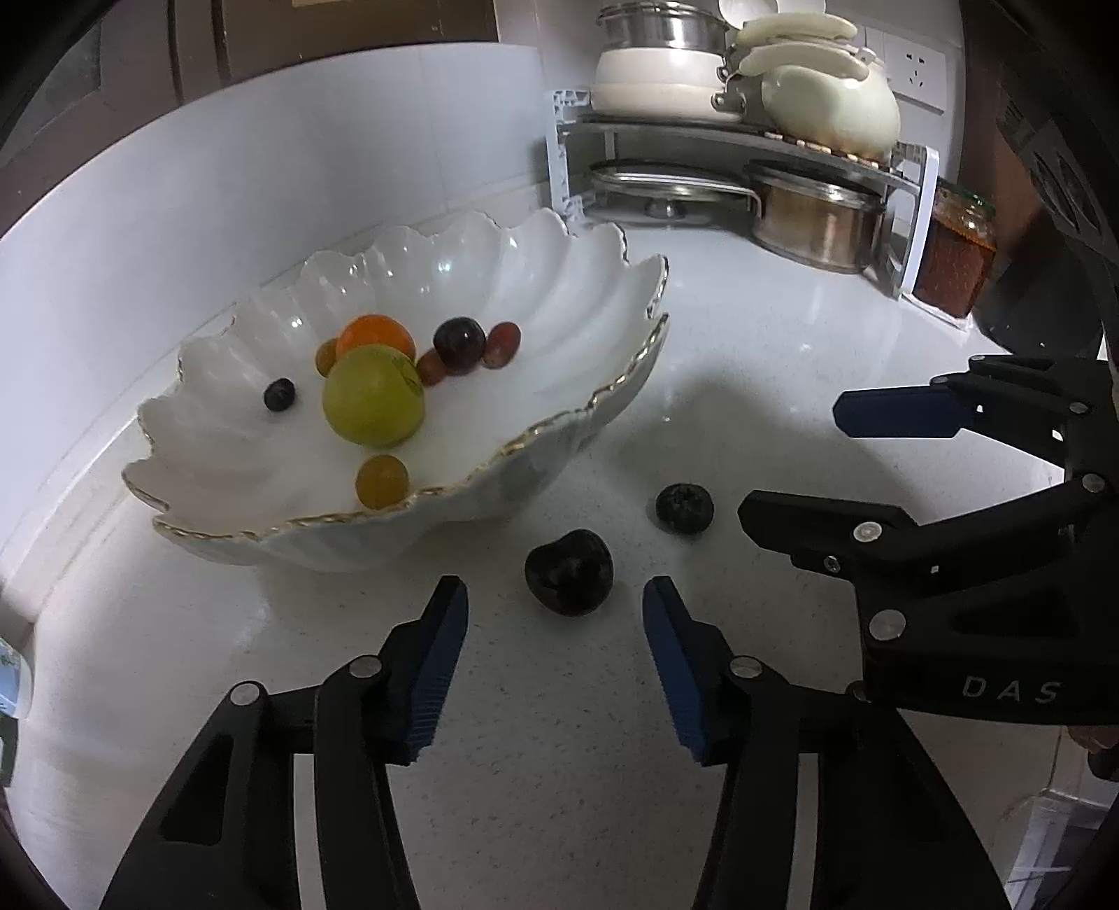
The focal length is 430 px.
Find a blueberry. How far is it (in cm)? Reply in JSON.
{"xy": [685, 507], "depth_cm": 15.6}
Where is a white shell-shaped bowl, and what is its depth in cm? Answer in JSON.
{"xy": [246, 484], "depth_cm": 17.8}
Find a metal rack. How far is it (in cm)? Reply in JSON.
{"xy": [568, 106], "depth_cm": 34.8}
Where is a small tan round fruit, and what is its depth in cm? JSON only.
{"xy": [382, 478], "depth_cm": 16.3}
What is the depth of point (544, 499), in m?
0.18
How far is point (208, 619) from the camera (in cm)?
14.7
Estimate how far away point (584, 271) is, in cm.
23.3
